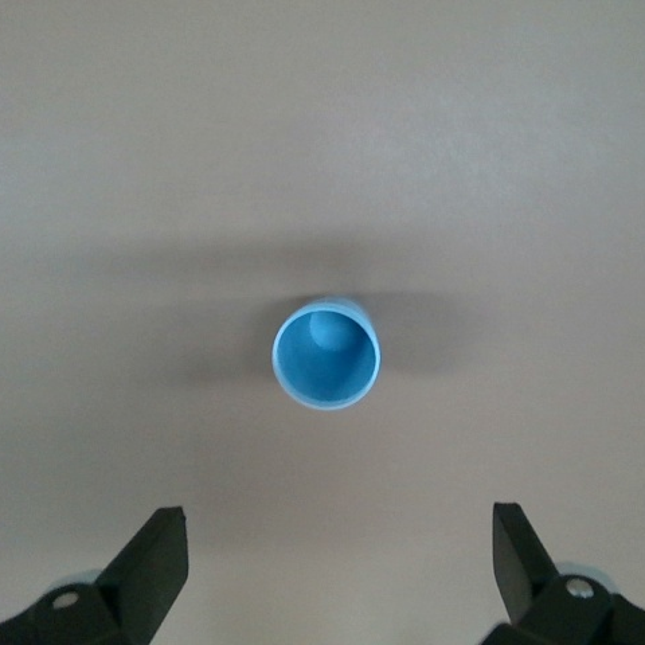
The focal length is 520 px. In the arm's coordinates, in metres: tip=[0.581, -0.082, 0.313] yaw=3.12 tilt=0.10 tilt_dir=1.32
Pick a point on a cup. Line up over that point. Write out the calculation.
Cup: at (327, 346)
Spot straight below the gripper: (366, 316)
Gap right in the image ≈ -0.035 m
Gap up in the image ≈ -0.026 m
Image right, in the arm's axes = (cos(yaw), sin(yaw)) = (cos(3.12), sin(3.12)) = (-1.000, 0.022)
Image up, in the arm's axes = (-sin(yaw), cos(yaw)) = (-0.022, -1.000)
Move = gap right × image right + gap up × image up = -0.035 × (-1.000, 0.022) + (-0.026) × (-0.022, -1.000) = (0.036, 0.025) m
Target = tip + move = (0.581, -0.082) + (0.036, 0.025) = (0.617, -0.057) m
Length of the move = √(0.036² + 0.025²) = 0.044 m
Lined up to begin with (within 0.02 m)? 0.044 ≥ 0.02, so no
